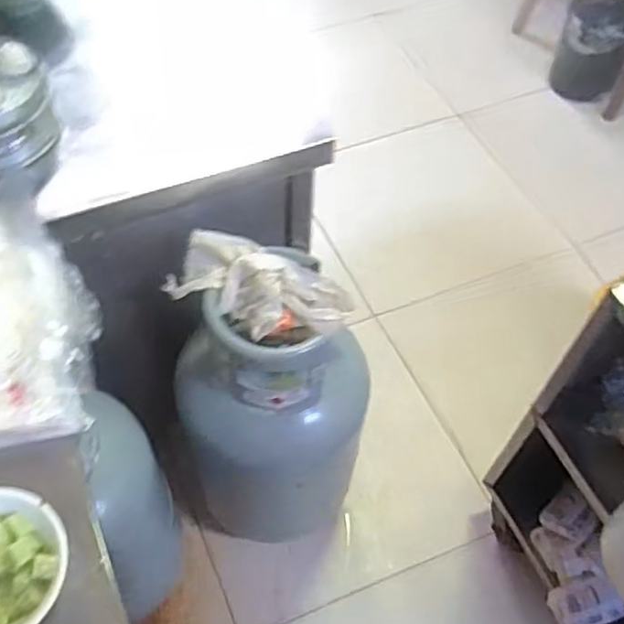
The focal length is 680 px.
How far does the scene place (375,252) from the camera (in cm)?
174.9

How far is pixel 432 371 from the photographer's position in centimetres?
159.6

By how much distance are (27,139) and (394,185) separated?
40.61 inches

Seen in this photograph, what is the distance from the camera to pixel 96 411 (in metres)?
0.93

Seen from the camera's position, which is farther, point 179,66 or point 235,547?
point 179,66

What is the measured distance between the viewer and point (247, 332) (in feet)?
3.03

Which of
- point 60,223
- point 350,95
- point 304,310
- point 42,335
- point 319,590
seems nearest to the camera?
point 42,335

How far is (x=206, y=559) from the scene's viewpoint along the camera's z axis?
1345 millimetres

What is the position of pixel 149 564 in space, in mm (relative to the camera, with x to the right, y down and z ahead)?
(-252, 392, 1003)

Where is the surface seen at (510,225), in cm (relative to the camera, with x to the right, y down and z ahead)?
(44.4, -19.0, 159.4)

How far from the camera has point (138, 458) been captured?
0.99 m

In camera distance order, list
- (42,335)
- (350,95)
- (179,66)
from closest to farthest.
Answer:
(42,335) → (179,66) → (350,95)

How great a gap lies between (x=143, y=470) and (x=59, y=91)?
0.56 metres

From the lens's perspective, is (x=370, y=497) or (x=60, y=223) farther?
(x=370, y=497)

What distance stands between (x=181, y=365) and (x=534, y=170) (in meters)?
1.63

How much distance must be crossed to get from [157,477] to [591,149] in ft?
5.69

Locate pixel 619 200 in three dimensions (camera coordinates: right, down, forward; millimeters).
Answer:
(911, -323, 2129)

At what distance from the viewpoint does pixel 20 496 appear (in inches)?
24.37

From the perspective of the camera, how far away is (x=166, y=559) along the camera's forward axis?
1.06 metres

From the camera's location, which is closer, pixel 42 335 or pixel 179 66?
pixel 42 335

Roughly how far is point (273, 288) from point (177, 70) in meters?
0.93

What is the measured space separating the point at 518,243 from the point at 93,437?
1.06m

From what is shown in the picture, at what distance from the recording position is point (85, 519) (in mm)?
637
